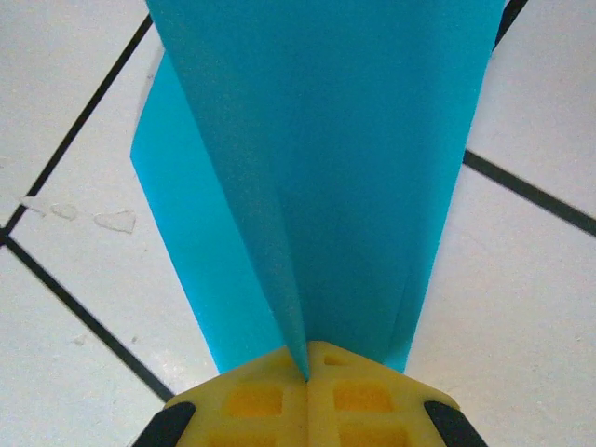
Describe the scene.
A yellow gripper at the bottom of the view is pinching a folded blue sheet-like item. Behind it is a floor of pale tiles separated by dark lines, with a few small marks or scraps on the left.
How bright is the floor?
Bright, partly washed out
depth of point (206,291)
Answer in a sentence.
From the lens, point (206,291) is about 4.1 in away.
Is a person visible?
No, nobody is visible.
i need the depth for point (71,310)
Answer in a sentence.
Seen from the camera, point (71,310) lies at a depth of 4.5 in.
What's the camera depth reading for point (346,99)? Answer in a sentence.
From the viewpoint of this photo, point (346,99) is 4.0 in away.
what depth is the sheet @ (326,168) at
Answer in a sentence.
The range from the camera to the sheet @ (326,168) is 4.0 in.
